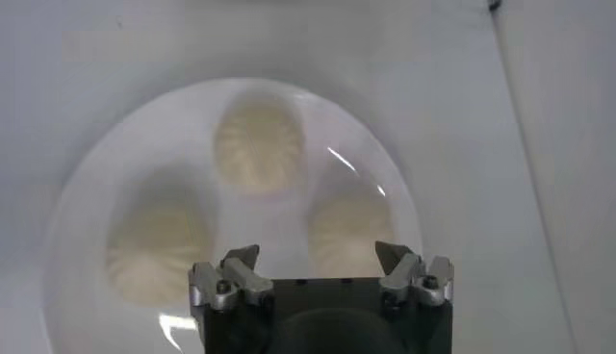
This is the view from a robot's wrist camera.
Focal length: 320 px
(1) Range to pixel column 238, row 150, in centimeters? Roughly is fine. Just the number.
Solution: 27
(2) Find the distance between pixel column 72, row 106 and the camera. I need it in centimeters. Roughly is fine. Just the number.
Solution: 29
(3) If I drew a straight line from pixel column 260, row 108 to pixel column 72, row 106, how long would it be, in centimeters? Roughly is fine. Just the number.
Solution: 17
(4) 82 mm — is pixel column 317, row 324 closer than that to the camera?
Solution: No.
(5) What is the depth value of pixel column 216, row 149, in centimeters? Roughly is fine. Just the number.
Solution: 29
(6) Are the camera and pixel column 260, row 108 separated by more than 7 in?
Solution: Yes.
